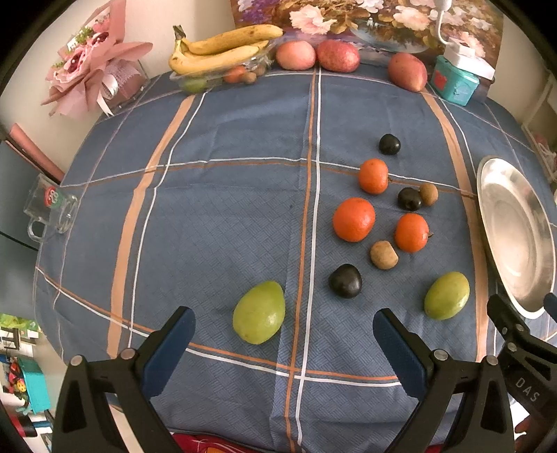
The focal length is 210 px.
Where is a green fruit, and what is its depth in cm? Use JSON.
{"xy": [258, 318], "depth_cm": 14.7}
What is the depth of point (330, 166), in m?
0.21
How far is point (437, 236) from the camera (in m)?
0.18
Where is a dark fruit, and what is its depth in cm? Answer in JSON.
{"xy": [345, 282], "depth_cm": 16.1}
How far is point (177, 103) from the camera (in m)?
0.30
